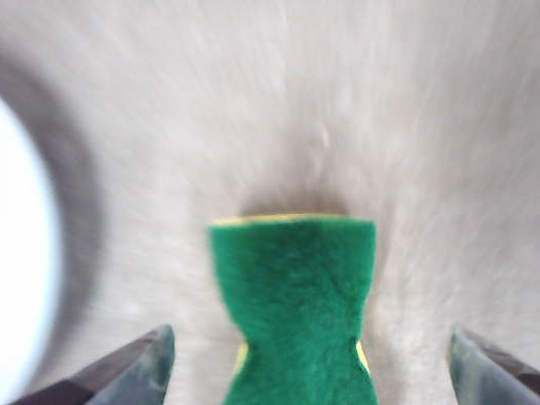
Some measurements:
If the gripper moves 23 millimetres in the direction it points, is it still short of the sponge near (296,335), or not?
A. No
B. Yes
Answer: B. Yes
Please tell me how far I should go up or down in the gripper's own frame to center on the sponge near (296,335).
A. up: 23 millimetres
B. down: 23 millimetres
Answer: B. down: 23 millimetres
